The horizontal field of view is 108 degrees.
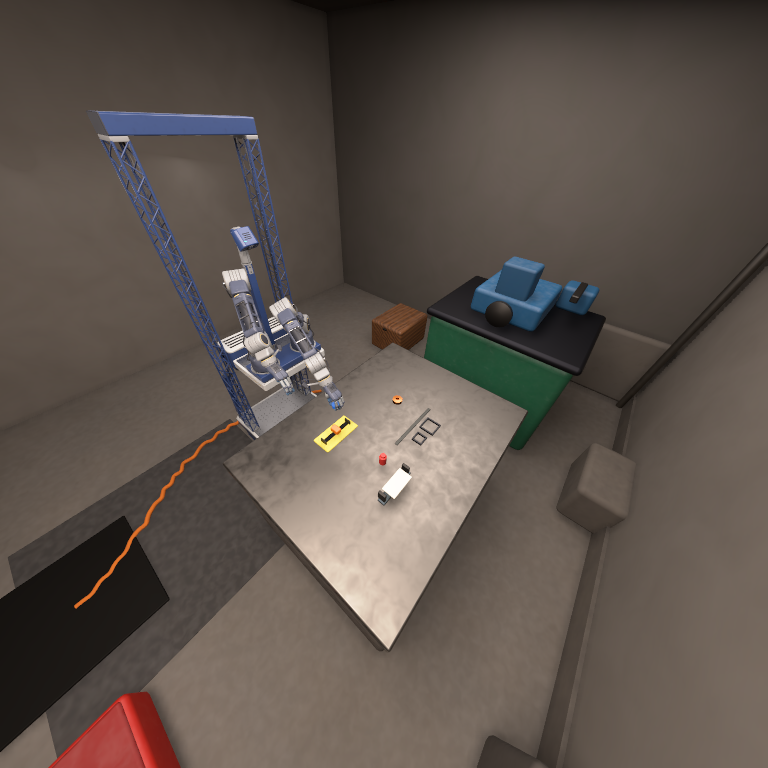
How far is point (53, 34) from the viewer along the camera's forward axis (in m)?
1.67

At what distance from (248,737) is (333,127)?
4.99 metres

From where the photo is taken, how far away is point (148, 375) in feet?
9.21

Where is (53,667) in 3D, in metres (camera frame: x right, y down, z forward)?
(-1.592, 1.366, 1.330)

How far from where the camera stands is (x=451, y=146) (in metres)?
2.59

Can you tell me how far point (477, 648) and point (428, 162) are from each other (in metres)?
3.87

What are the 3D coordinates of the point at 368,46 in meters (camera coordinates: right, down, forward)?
(-0.146, -3.171, 2.594)

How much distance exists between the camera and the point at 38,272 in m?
2.05

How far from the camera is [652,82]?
5.685ft

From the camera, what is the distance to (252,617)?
4.936ft

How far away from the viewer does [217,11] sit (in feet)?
6.99

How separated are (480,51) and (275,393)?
10.441 ft

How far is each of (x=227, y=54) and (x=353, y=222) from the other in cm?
180.6

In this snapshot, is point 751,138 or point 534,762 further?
point 751,138

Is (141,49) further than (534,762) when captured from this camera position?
Yes

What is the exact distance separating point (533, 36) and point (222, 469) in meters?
3.85

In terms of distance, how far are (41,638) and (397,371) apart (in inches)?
91.44

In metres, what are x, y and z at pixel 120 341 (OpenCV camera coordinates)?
(-2.497, -0.403, 2.616)

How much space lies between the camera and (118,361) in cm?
267.7

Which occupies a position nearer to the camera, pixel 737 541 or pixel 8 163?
pixel 737 541

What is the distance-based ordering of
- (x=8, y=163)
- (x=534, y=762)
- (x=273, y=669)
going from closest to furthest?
(x=534, y=762)
(x=273, y=669)
(x=8, y=163)

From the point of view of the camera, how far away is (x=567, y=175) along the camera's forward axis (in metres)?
2.20

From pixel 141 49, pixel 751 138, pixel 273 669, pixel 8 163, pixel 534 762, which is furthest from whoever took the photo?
pixel 141 49
